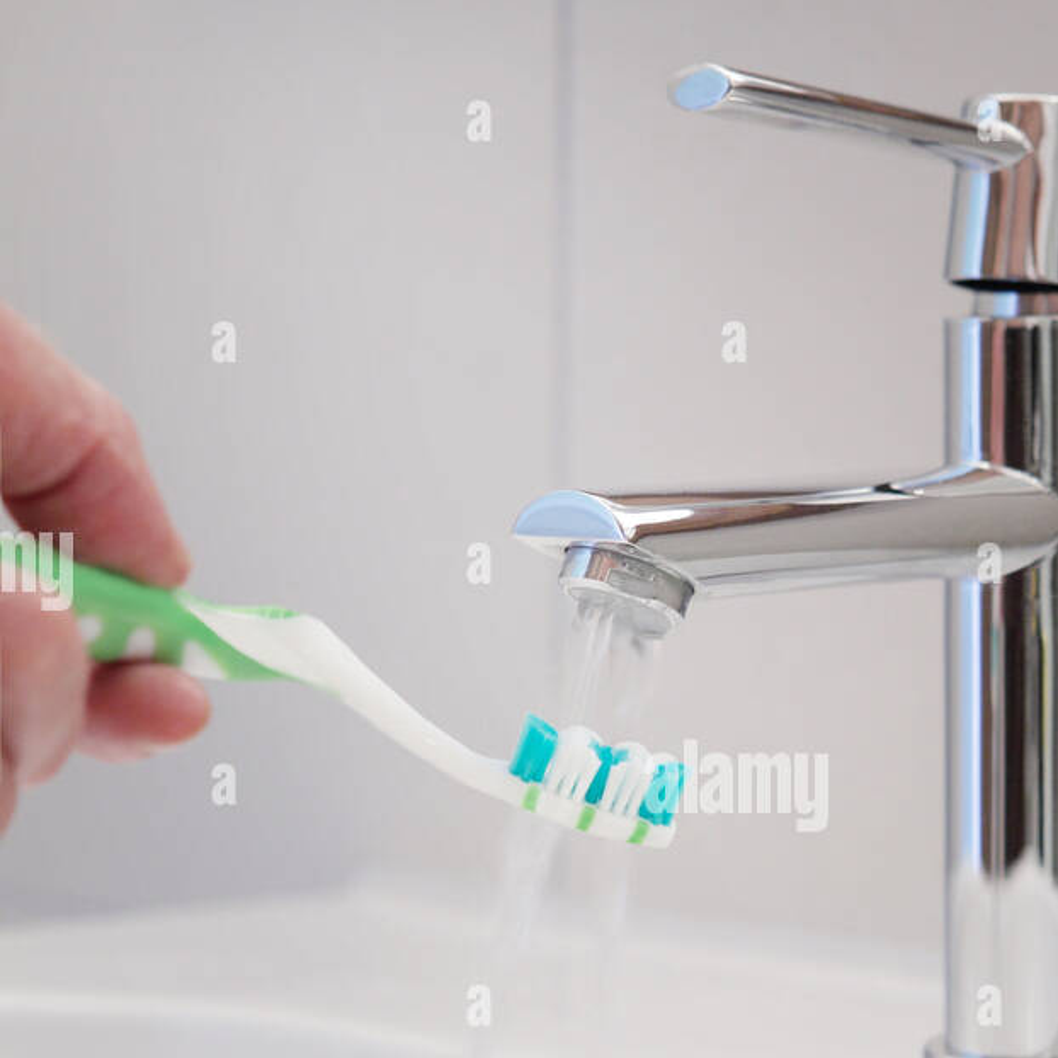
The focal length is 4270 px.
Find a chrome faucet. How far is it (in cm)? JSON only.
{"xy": [1019, 575], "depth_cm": 75.0}
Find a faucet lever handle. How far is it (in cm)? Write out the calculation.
Position in the image: (854, 114)
Opposite edges: (671, 82), (1029, 148)
Apparent span = √((1029 - 671)² + (148 - 82)²) = 364 px
Physical span ≈ 6.0 cm
Distance from the camera = focal length × physical span / apparent span = 4270 × 6.0 / 364 = 70.4 cm
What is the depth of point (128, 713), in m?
0.591
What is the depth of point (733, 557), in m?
0.697
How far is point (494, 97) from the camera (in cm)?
96.0
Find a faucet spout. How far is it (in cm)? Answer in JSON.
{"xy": [798, 533], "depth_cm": 70.8}
